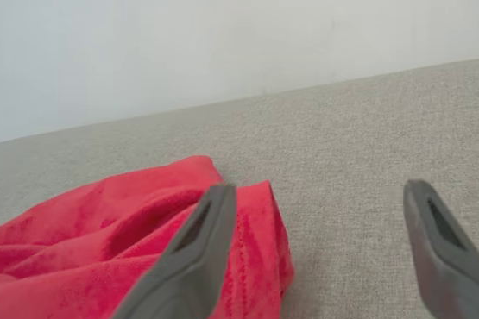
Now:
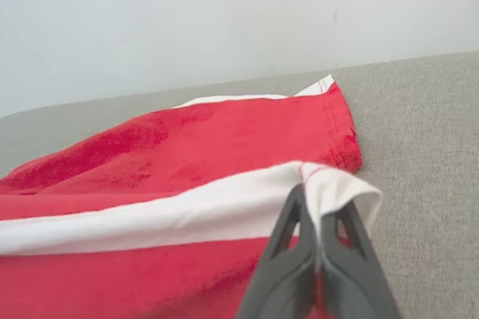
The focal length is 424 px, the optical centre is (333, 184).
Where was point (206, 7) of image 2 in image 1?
[192, 25]
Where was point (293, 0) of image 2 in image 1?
[286, 15]
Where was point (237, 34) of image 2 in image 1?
[226, 53]
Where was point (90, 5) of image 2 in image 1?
[63, 28]
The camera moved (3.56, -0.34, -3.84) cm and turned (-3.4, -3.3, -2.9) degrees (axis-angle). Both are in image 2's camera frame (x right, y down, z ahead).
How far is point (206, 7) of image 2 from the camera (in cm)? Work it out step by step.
Match in image 1: (192, 25)
Lens distortion: small
Corrected for the turn = (192, 25) rotated by (3.4, 3.3, 2.9) degrees = (224, -8)
Parallax in x = 224 − 206 = 18 px
Pixels from centre = 224 − 333 = -109 px
Depth = (focal length × move right − pixels from centre × move ahead) ÷ parallax = (424 × 3.56 − (-109) × (-3.84)) ÷ 18 = (1509.44 − 418.56) ÷ 18 = 1090.88 ÷ 18 = 60.6 cm
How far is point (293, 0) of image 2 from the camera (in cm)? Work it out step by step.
Match in image 1: (286, 15)
Lens distortion: small
Corrected for the turn = (286, 15) rotated by (3.4, 3.3, 2.9) degrees = (319, -16)
Parallax in x = 319 − 293 = 26 px
Pixels from centre = 319 − 333 = -14 px
Depth = (focal length × move right − pixels from centre × move ahead) ÷ parallax = (424 × 3.56 − (-14) × (-3.84)) ÷ 26 = (1509.44 − 53.76) ÷ 26 = 1455.68 ÷ 26 = 56.0 cm
